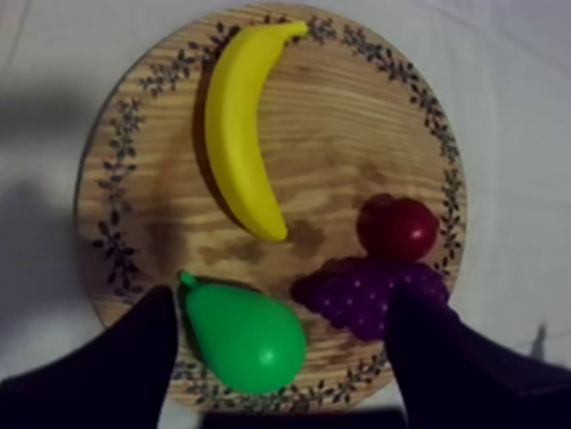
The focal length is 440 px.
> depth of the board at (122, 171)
0.270m
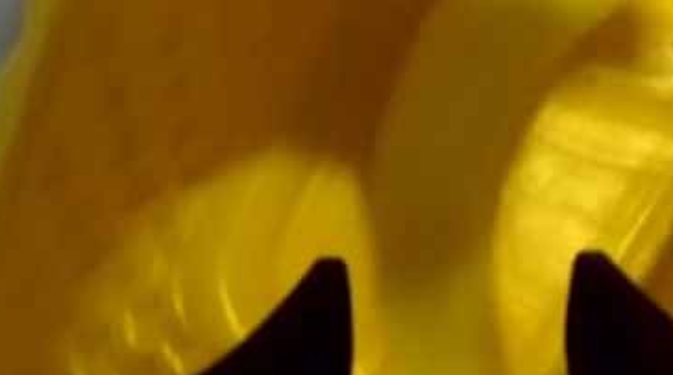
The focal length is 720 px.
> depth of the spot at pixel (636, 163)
0.188m
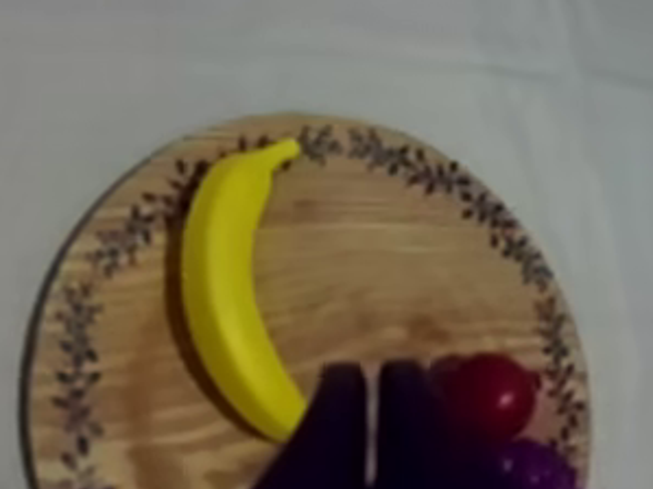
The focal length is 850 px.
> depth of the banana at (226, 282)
0.391m
